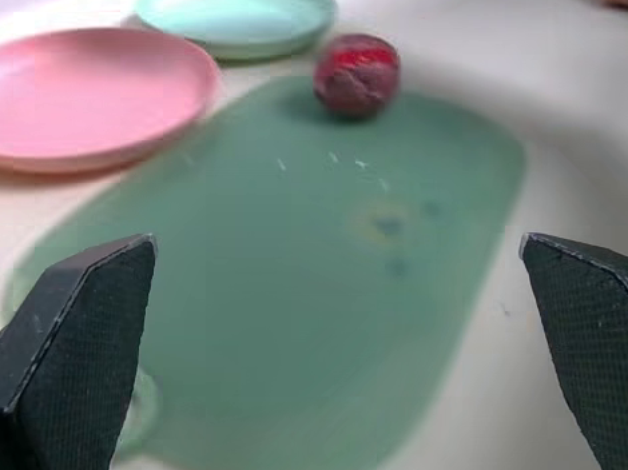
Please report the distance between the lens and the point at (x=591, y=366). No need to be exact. 3 inches
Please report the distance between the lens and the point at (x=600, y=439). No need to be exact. 3 inches
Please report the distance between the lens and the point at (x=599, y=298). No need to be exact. 3 inches
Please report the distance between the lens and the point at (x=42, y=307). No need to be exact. 3 inches
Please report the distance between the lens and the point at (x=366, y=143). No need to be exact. 14 inches
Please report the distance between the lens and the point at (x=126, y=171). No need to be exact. 12 inches
